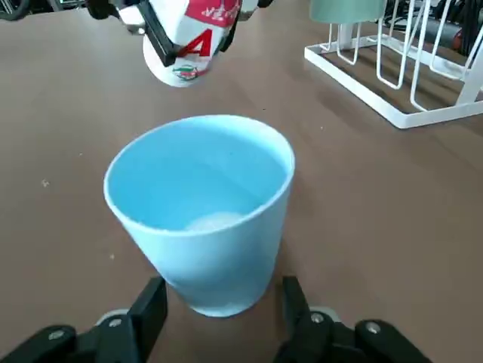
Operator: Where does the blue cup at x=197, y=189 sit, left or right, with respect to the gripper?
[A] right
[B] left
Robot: [B] left
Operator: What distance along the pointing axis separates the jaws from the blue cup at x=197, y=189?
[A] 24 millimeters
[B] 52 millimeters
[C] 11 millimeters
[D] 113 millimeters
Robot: [C] 11 millimeters
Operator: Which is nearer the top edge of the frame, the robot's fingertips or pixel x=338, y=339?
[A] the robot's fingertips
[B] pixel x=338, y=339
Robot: [A] the robot's fingertips
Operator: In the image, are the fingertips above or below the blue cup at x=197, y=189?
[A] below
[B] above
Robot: [A] below
